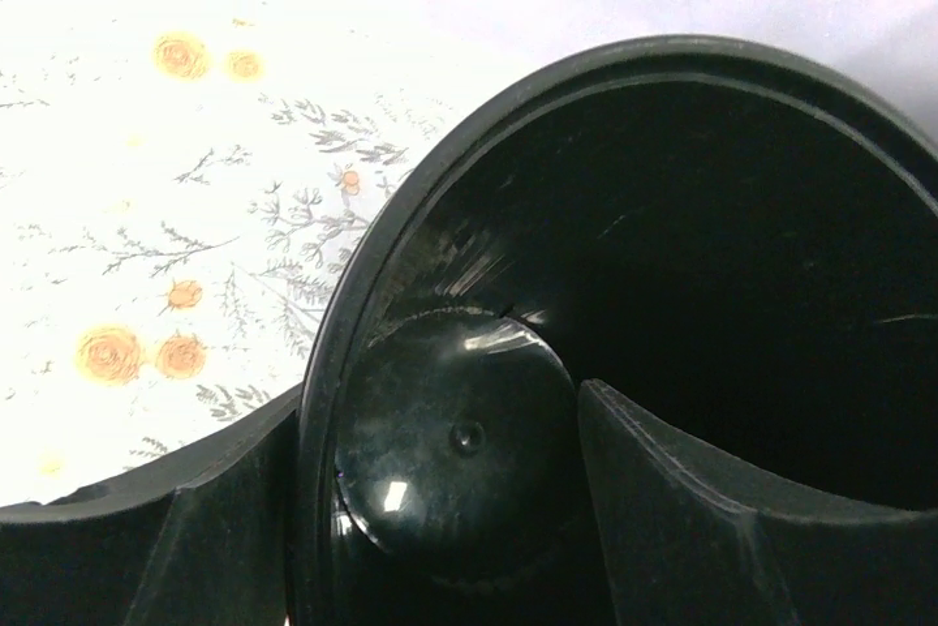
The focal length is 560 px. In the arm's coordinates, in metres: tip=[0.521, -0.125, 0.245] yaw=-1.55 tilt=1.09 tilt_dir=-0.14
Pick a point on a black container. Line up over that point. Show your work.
Black container: pixel (685, 228)
Going straight down, the gripper lands at: (443, 392)
Gap right in the image ≈ 0.079 m
Gap up in the image ≈ 0.054 m
Image right, in the arm's axes = (cos(yaw), sin(yaw)) = (cos(-1.55), sin(-1.55)) = (0.021, -1.000)
Image up, in the arm's axes = (-sin(yaw), cos(yaw)) = (1.000, 0.021)
Move = gap right × image right + gap up × image up = 0.079 × (0.021, -1.000) + 0.054 × (1.000, 0.021) = (0.056, -0.078) m
New position = tip + move = (0.521, -0.125) + (0.056, -0.078) = (0.577, -0.203) m
Distance to move = √(0.056² + (-0.078)²) = 0.096 m
Already lined up (within 0.02 m)? 0.096 ≥ 0.02, so no
